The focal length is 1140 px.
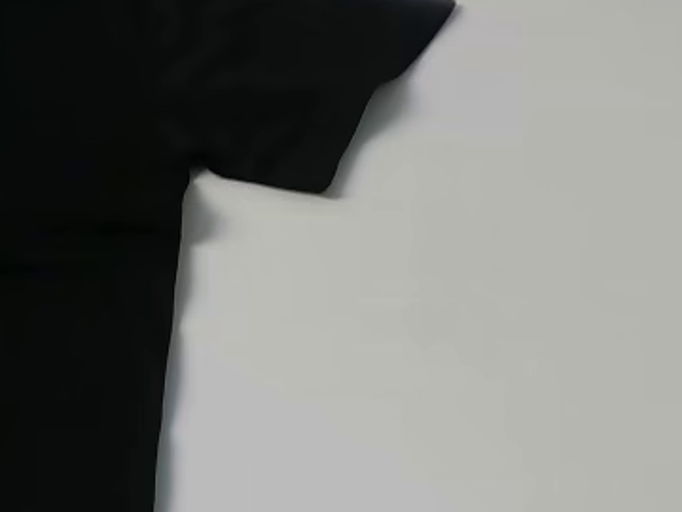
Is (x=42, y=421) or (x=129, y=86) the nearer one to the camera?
(x=42, y=421)

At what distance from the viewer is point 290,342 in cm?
46.4

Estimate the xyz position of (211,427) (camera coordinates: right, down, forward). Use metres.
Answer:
(-0.050, 0.065, 0.433)

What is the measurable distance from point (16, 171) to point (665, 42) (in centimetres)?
34.4

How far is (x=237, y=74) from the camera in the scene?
575 millimetres

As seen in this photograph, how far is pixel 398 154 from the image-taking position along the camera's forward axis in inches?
21.48

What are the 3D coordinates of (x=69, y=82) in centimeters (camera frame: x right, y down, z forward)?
(-13.5, -8.6, 56.2)

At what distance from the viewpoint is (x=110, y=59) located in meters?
0.58

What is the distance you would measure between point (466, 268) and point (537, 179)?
0.07m

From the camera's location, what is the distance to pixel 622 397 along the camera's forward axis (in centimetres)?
45.9

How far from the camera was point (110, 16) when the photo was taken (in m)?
0.60

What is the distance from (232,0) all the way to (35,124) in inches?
5.40

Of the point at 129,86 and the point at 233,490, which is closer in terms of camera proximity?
the point at 233,490

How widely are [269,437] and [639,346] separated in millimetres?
159

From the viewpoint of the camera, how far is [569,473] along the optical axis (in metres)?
0.43

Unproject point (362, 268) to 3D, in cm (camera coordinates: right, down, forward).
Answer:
(0.9, 0.5, 49.5)

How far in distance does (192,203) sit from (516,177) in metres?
0.15

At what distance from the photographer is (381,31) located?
0.61m

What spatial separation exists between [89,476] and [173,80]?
9.03 inches

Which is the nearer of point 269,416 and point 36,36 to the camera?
point 269,416

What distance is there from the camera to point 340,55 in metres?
0.59
